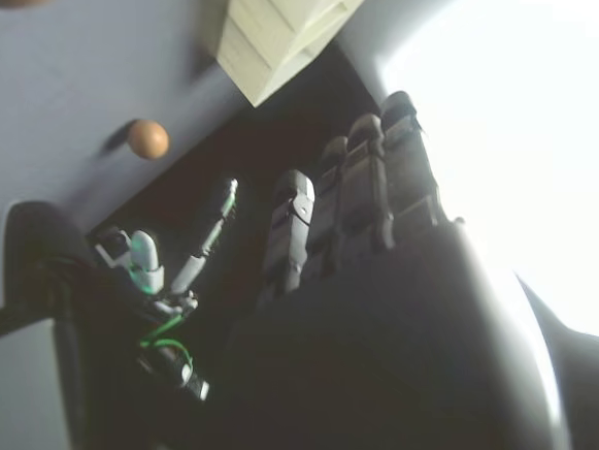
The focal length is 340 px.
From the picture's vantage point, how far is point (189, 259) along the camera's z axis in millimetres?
468

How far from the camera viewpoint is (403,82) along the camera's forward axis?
0.609 meters

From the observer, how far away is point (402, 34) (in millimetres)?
556

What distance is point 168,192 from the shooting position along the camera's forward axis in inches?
37.92

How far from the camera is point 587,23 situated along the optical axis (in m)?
0.390
